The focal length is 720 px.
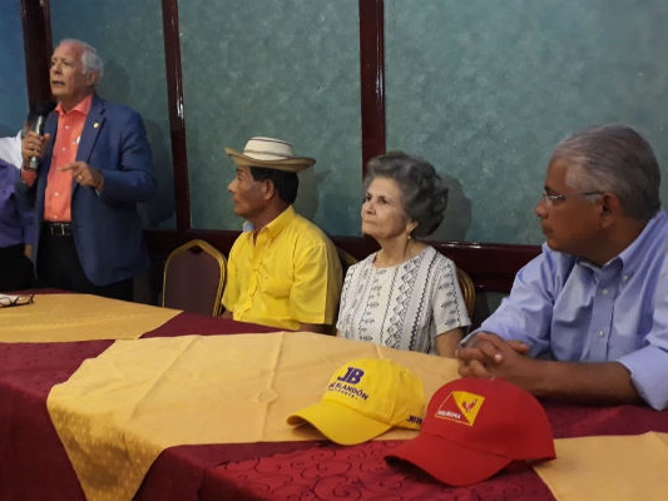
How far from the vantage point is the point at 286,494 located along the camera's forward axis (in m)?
0.99

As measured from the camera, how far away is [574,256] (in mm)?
1662

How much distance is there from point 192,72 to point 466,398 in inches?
122

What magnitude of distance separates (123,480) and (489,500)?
656 millimetres

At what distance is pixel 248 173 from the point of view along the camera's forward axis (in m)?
2.84

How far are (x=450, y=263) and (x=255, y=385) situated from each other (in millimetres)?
1060

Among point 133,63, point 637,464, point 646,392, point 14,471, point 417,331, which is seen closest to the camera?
point 637,464

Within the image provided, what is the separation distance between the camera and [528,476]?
3.35 ft

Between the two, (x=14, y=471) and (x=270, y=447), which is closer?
(x=270, y=447)

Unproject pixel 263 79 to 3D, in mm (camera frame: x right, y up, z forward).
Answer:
(-340, 829, 3494)

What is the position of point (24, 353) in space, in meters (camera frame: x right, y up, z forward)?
(-0.79, -0.26, 1.83)

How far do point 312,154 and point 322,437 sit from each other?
7.46ft

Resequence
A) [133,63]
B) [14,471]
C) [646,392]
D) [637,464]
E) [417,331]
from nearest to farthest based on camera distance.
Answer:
[637,464]
[646,392]
[14,471]
[417,331]
[133,63]

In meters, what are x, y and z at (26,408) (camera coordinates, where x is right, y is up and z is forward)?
(-0.65, -0.33, 1.51)

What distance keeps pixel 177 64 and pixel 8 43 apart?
4.92ft

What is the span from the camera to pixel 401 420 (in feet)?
3.99

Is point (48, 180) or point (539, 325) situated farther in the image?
point (48, 180)

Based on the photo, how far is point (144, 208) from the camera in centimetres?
415

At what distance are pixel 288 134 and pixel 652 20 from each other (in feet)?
5.42

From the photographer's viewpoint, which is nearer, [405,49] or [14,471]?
[14,471]

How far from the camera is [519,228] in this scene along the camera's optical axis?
2712 millimetres

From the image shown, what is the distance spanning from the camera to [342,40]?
313cm

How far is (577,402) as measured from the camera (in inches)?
53.5
